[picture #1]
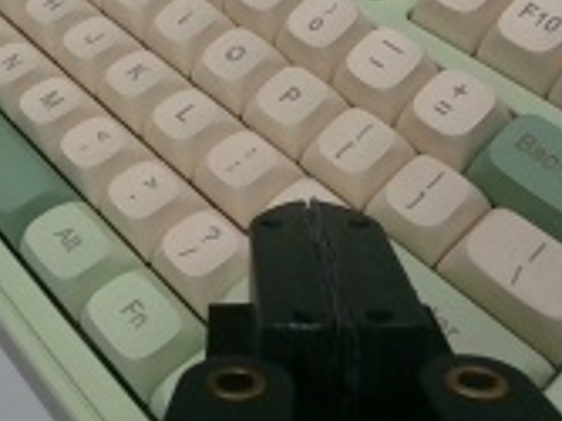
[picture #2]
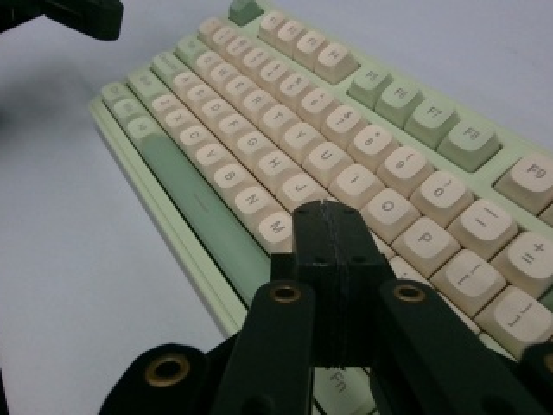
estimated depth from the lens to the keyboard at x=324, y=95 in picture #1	6.2 inches.
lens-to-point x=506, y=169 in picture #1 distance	5.5 inches.
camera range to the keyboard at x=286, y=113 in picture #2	7.4 inches.
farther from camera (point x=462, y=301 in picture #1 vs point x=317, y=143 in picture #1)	Point x=317, y=143 in picture #1.
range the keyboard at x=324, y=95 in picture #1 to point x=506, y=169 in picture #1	1.6 inches.
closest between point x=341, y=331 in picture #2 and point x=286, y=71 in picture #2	Point x=341, y=331 in picture #2.
